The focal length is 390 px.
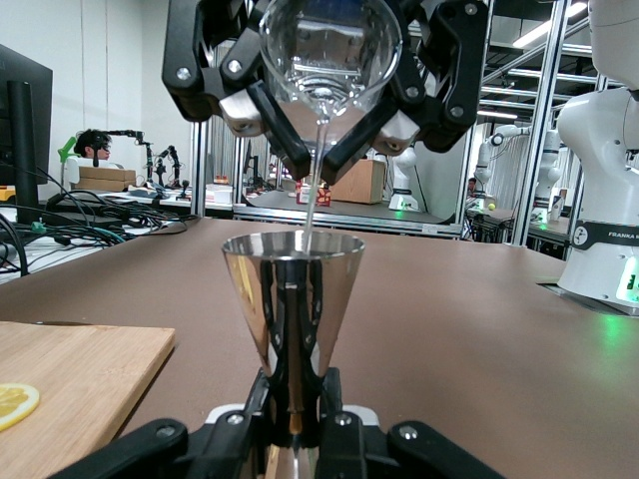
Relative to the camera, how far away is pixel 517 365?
43.2 centimetres

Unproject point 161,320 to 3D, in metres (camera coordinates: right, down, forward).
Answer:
(-0.194, 0.092, 0.462)

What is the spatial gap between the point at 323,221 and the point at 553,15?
1.185 metres

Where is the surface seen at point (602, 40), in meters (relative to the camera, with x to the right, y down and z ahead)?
(0.380, -0.277, 0.522)

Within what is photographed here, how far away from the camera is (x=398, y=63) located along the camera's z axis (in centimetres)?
18.6

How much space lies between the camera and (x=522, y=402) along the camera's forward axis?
353 mm

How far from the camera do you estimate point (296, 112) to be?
7.55 inches

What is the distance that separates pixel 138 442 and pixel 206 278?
568mm

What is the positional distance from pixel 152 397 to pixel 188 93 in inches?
9.51

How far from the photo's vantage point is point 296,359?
0.119 meters

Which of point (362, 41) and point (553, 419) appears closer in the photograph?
point (362, 41)

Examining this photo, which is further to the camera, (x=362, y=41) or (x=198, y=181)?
(x=198, y=181)

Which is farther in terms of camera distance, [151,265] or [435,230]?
[435,230]

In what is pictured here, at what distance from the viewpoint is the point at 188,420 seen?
28.6 cm

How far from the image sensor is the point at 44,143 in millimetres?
1026

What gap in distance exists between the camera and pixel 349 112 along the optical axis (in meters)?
0.193

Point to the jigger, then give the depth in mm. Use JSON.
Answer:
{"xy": [292, 299], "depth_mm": 110}

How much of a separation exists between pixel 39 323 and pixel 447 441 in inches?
18.36
